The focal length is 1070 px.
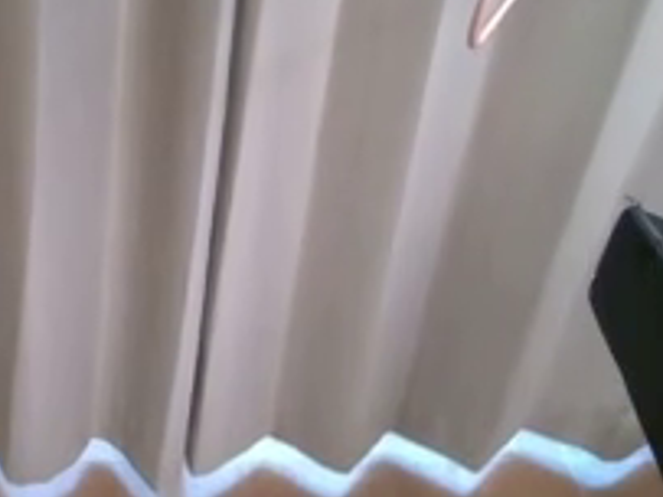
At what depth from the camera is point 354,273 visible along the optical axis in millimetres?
1300

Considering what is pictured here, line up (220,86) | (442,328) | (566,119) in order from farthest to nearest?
1. (442,328)
2. (566,119)
3. (220,86)

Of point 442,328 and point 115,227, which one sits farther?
point 442,328

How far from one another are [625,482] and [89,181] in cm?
93.4

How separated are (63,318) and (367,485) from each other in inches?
21.07

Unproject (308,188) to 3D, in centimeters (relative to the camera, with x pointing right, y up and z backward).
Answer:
(-3.0, 6.9, -122.3)

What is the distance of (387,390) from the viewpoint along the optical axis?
148.2cm

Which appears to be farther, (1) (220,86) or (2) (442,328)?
(2) (442,328)

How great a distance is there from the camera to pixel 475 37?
1.11 metres

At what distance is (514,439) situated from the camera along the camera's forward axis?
1.63m

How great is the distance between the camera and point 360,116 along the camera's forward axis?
117.3 cm

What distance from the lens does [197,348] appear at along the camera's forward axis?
1.27m

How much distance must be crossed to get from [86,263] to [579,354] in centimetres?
69.6

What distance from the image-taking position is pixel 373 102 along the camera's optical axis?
45.72 inches

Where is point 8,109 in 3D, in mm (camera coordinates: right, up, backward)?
(-328, 144, -1065)

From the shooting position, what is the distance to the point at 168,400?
1.31 meters

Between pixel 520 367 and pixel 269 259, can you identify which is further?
pixel 520 367

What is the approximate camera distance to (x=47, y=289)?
119.9cm

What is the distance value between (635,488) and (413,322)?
46.6 cm

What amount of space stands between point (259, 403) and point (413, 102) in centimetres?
48.9

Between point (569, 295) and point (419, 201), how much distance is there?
299 millimetres

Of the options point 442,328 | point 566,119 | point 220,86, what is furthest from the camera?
point 442,328

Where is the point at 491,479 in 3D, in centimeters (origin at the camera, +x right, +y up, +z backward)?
(22.1, -32.8, -160.0)
